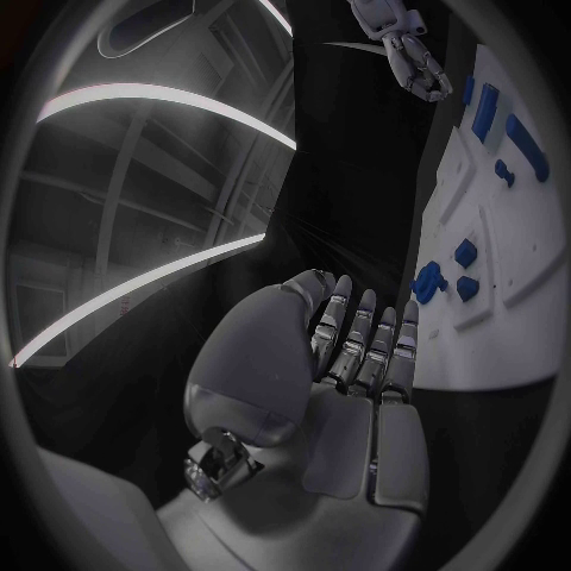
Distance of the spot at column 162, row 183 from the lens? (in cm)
Roughly 168.6 centimeters.
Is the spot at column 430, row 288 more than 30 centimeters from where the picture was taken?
Nope.
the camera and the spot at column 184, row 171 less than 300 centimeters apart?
Yep.
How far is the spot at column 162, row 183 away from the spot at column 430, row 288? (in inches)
Roughly 107.3 inches.
